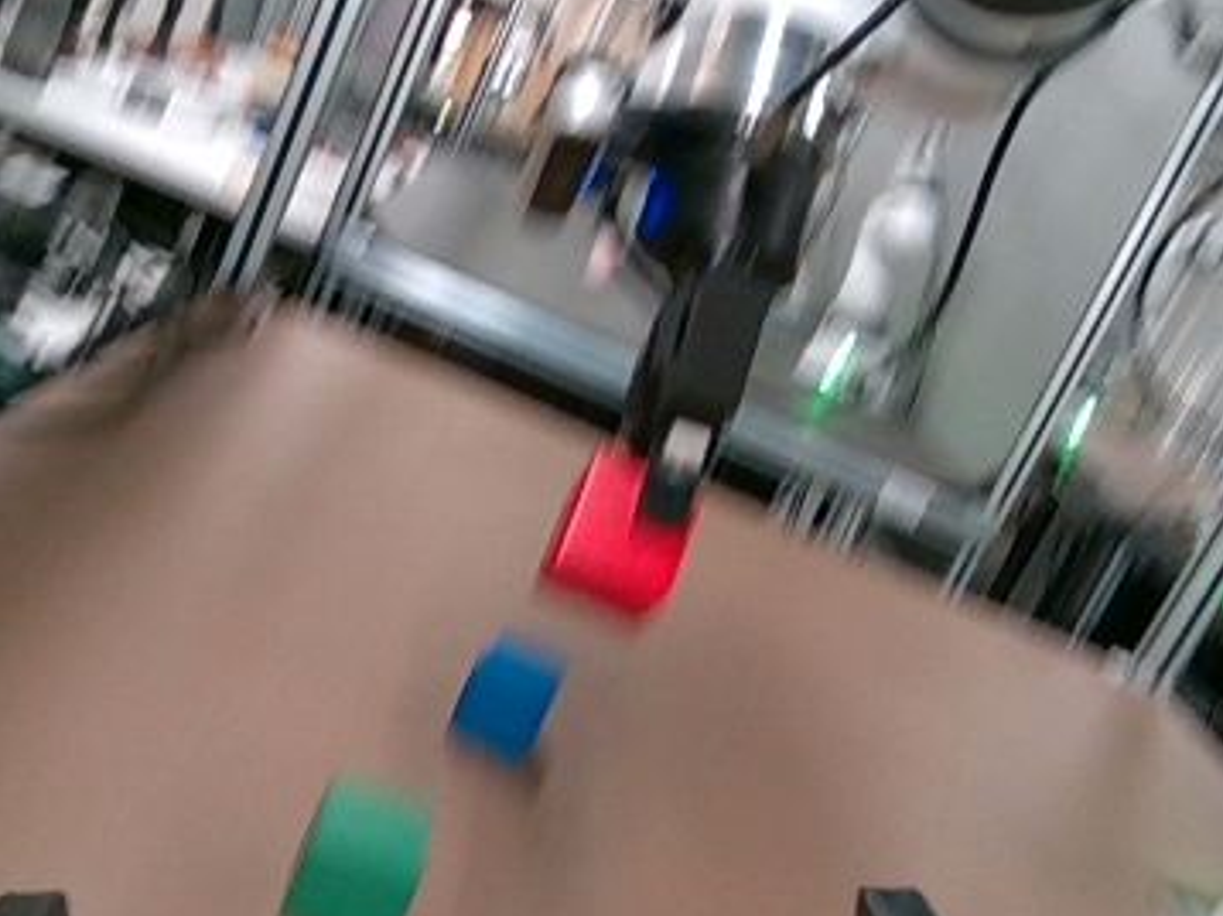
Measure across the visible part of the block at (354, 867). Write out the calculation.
Real size ≈ 5.3 cm
Edge pixels: (300, 850), (414, 887)
Apparent size = √((414 − 300)² + (887 − 850)²) = 120 px
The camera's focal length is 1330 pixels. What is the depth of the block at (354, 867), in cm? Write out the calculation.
Distance from the camera = focal length × real size / apparent size = 1330 × 5.3 / 120 = 58.7 cm
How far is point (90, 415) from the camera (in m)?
1.027
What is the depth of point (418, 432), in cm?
133.3
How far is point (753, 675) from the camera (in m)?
1.097
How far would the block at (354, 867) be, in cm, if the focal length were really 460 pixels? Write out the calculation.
Distance from the camera = focal length × real size / apparent size = 460 × 5.3 / 120 = 20.3 cm
